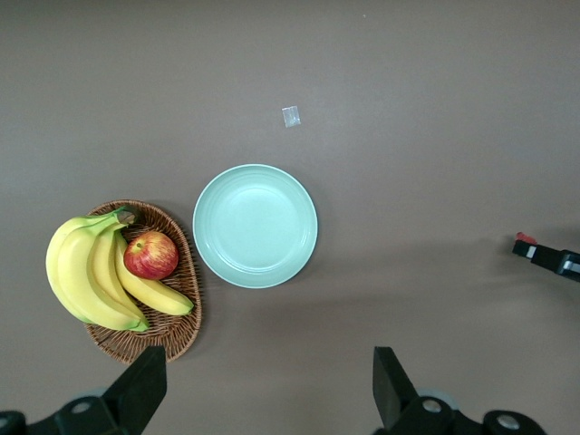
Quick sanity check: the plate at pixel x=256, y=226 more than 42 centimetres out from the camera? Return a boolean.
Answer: true
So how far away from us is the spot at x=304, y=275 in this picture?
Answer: 58.0 centimetres
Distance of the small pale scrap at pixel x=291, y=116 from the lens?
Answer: 55.4 centimetres
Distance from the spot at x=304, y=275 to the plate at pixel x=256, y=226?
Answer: 11.4 centimetres
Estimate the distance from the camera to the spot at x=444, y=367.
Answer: 58.3 centimetres
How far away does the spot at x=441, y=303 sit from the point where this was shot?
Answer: 57.1 centimetres
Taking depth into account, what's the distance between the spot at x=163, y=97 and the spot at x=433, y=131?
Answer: 43.1 centimetres
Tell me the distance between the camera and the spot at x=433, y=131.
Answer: 54.3 centimetres
